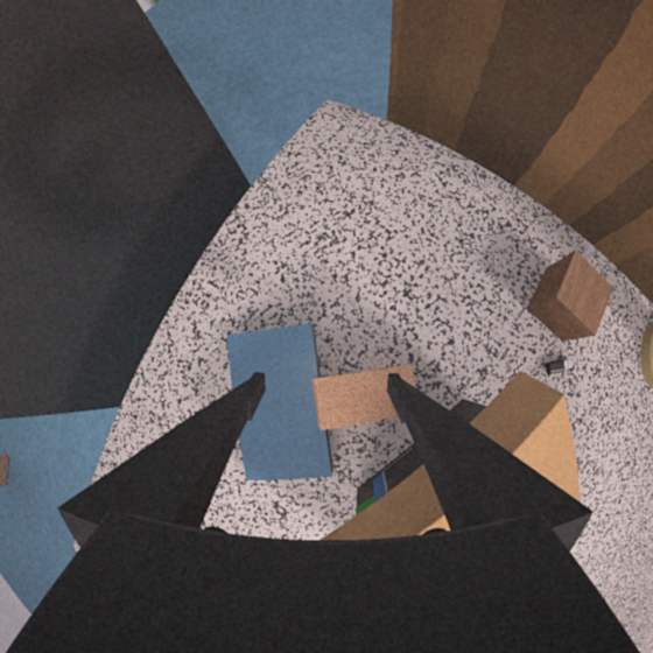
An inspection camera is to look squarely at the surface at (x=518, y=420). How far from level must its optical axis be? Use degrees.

29 degrees

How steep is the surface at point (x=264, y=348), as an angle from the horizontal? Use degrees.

0 degrees

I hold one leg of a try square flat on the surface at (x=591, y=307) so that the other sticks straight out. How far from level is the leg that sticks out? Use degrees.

90 degrees

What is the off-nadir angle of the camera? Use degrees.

10 degrees

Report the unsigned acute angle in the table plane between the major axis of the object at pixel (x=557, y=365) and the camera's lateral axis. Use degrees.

5 degrees

